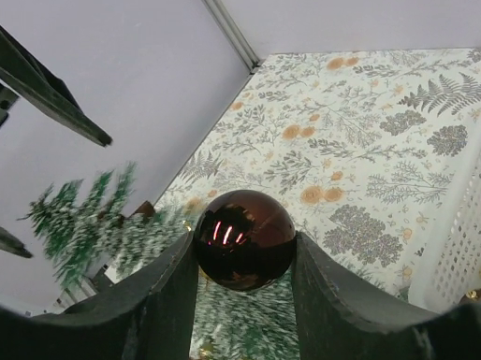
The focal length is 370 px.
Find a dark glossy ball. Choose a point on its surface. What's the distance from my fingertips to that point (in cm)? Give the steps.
Where the fingertips would meet: pixel (242, 242), depth ≈ 14.9 cm
Dark glossy ball: pixel (244, 237), depth ≈ 11.9 cm
Ahead = object depth - fingertip depth = 11.9 - 14.9 = -3.0 cm
Right of the fingertips ≈ 0.1 cm
Down from the fingertips ≈ -0.6 cm
Distance = sqrt(ahead^2 + right^2 + down^2) = sqrt((-3.0)^2 + 0.1^2 + (-0.6)^2) = 3.1 cm
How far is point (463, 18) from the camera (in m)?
0.610
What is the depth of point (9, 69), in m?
0.177
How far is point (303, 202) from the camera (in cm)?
64.1
